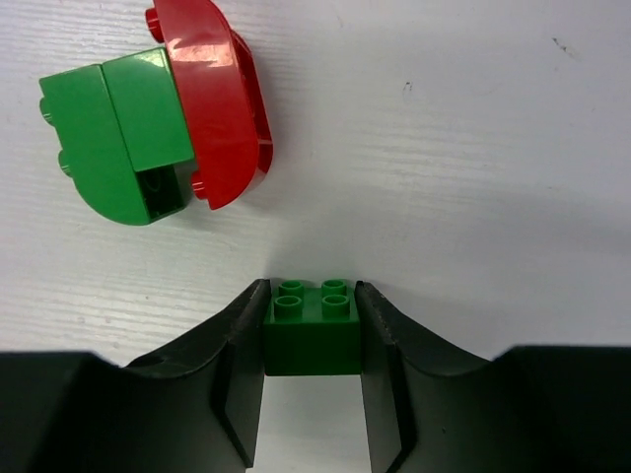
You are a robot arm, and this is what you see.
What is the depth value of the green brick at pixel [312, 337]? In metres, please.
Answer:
0.122
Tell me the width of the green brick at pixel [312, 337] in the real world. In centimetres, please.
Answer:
3.0
